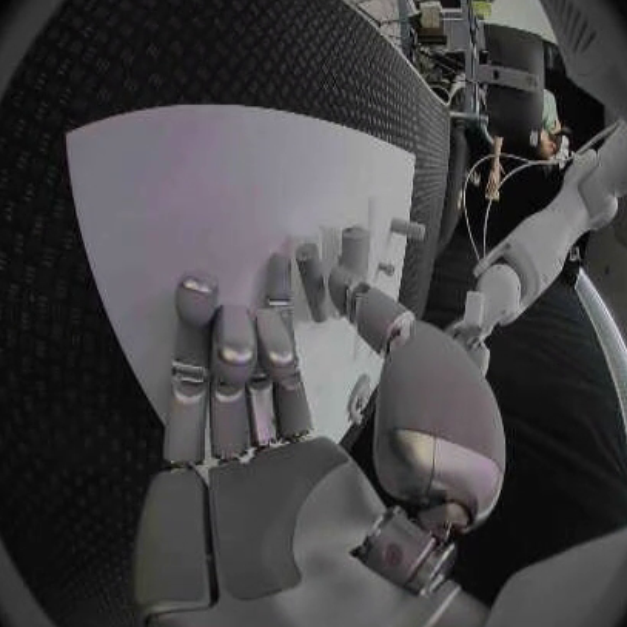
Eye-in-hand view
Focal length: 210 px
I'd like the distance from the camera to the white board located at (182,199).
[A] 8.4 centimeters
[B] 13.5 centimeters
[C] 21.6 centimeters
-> [A]
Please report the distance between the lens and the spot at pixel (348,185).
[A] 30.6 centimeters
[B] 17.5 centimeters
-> [B]
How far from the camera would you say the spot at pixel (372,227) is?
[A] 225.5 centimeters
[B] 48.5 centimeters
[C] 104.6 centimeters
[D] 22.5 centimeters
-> [D]
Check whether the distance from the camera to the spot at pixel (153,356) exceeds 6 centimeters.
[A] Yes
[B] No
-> [A]
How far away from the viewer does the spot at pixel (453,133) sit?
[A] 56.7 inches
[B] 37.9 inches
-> [B]
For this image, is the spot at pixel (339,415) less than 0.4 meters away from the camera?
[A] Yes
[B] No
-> [A]
